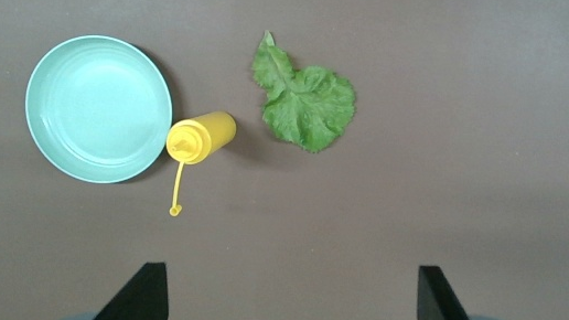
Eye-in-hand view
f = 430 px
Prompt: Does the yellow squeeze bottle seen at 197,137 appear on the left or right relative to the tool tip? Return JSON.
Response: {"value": "left"}

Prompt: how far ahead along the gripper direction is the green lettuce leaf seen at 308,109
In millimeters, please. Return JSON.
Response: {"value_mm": 414}

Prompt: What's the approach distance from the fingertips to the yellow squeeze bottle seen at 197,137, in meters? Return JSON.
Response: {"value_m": 0.280}

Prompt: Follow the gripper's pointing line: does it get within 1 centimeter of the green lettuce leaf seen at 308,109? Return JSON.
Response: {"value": false}

